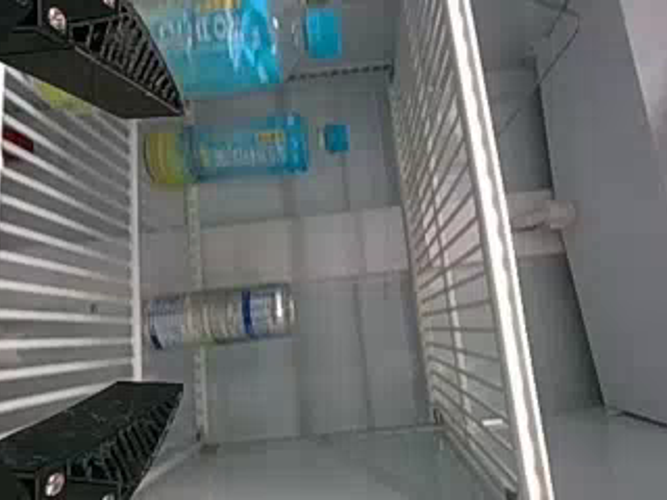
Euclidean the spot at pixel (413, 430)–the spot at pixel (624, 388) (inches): 9.1
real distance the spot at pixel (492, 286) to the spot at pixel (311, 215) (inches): 15.4
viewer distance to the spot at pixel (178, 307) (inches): 16.1
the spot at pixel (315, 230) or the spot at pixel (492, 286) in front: spot at pixel (492, 286)
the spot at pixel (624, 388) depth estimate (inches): 18.6
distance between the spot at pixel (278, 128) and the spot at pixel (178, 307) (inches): 7.8
